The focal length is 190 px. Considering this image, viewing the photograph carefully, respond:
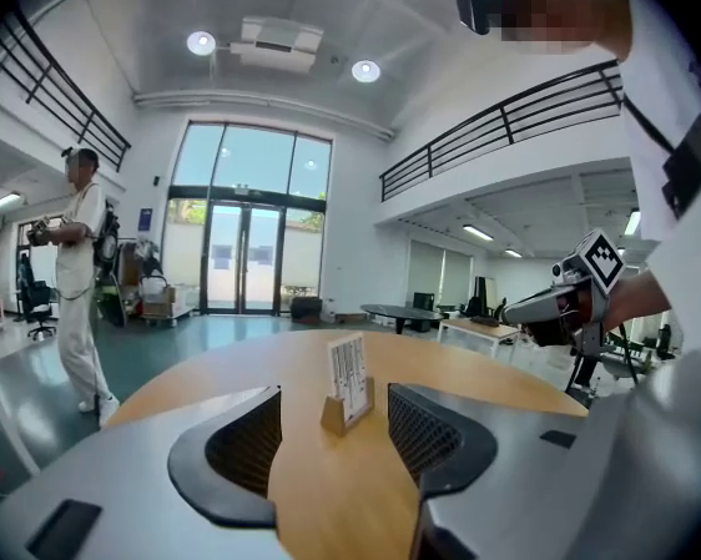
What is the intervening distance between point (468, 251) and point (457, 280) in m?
1.108

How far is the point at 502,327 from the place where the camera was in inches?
93.84

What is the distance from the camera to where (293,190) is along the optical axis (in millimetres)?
3620

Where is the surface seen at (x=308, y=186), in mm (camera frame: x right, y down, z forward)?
(-850, -1986, 3744)

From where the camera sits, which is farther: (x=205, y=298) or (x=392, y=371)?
(x=205, y=298)

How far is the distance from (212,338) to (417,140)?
4.865 metres

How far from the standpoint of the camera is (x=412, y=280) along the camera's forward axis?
4774mm

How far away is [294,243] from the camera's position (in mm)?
3723

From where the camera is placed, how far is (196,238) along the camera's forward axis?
288.1 centimetres

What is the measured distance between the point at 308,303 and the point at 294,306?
0.259m

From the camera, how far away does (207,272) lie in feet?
9.926

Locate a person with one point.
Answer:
(80, 284)

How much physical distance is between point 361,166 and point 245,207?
2.631 meters

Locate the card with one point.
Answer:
(349,368)

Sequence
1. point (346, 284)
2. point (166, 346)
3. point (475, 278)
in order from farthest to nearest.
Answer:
point (475, 278)
point (346, 284)
point (166, 346)

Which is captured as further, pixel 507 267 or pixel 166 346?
pixel 507 267

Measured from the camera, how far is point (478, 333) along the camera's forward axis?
6.837 feet

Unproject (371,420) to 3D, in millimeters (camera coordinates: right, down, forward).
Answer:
(38, 231, 263)

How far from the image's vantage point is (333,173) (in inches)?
146.84
